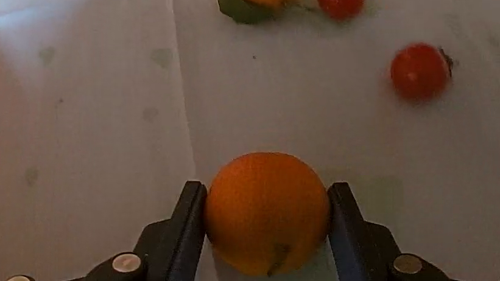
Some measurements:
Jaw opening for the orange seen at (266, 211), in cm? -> 3.5
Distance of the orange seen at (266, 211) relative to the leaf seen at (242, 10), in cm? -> 11.8
